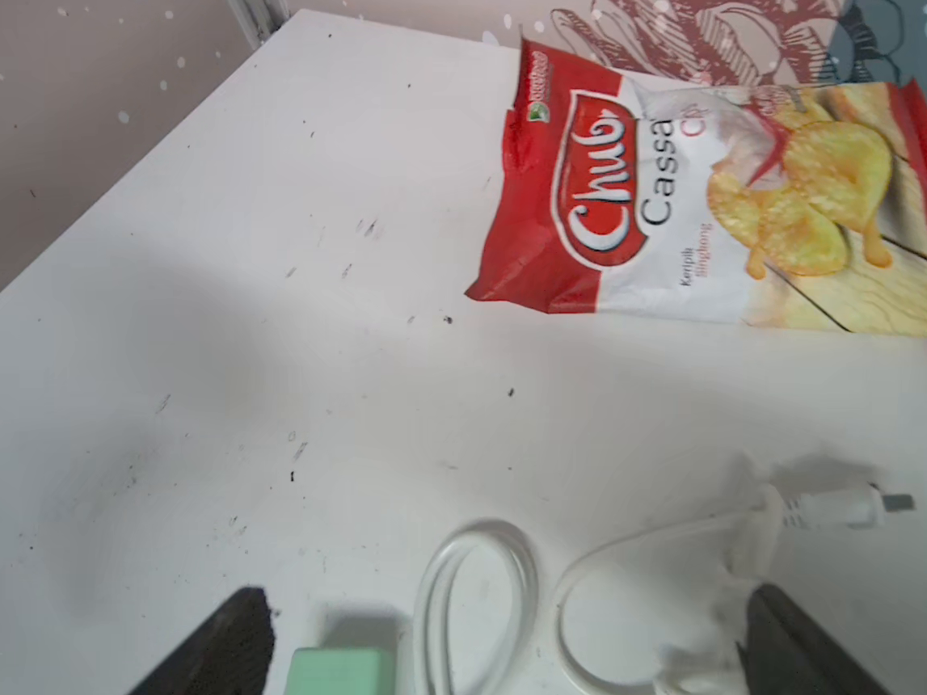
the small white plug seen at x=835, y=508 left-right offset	Right by 0.144 m.
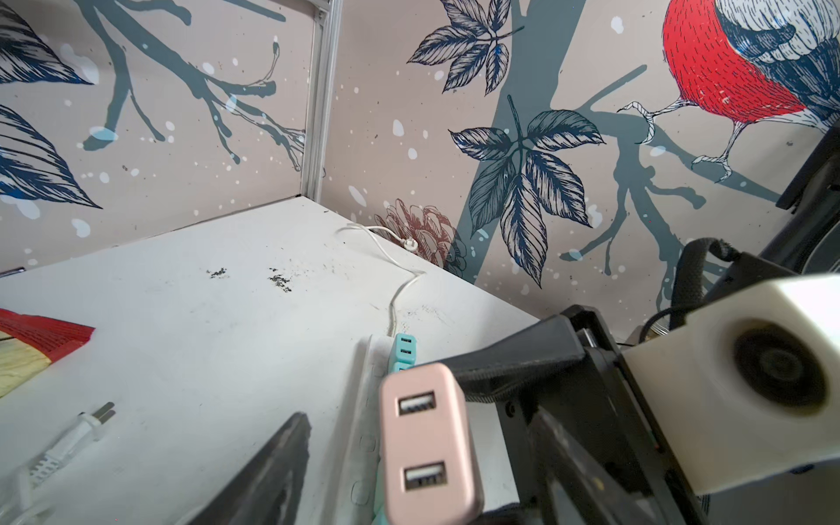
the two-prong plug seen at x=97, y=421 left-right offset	Left by 0.271 m.
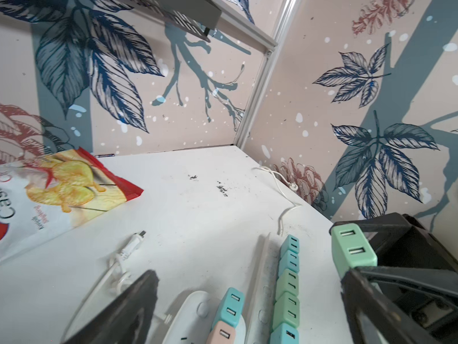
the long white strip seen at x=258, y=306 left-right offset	Right by 0.017 m.
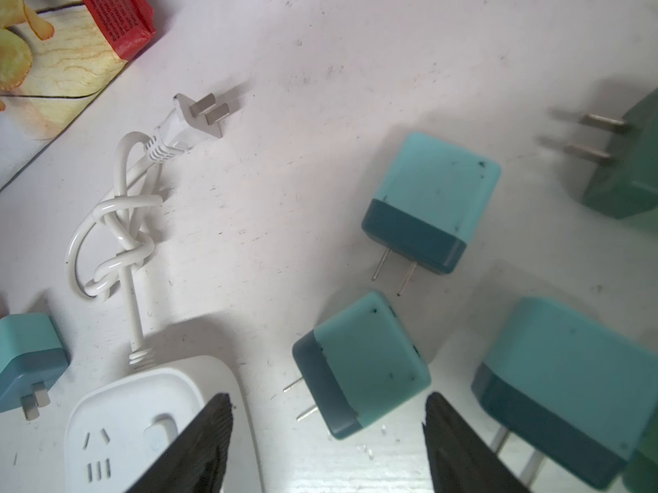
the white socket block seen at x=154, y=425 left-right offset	Left by 0.078 m.
